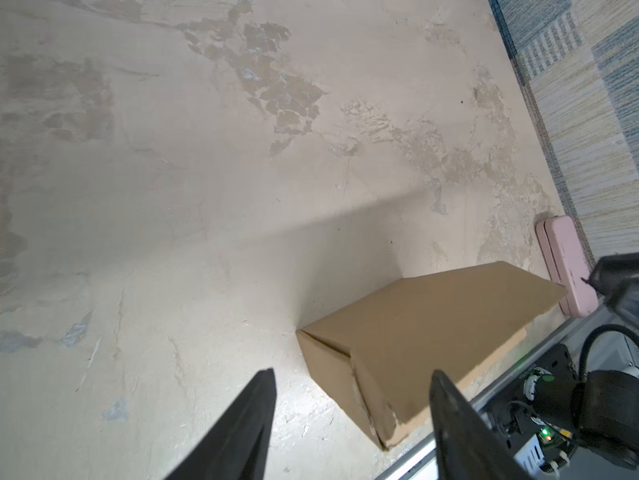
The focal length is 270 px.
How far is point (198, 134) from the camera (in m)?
0.289
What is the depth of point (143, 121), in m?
0.271
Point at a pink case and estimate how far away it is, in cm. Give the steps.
Position in the image: (567, 266)
Edge pixels: (549, 273), (586, 260)
Apparent size = sqrt((586 - 549)^2 + (273 - 260)^2) = 39 px
Real size ≈ 7.1 cm
Distance from the camera = focal length * real size / apparent size = 270 * 7.1 / 39 = 49.2 cm
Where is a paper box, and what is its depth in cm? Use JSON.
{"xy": [417, 333], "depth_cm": 19.1}
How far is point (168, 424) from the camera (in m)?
0.235
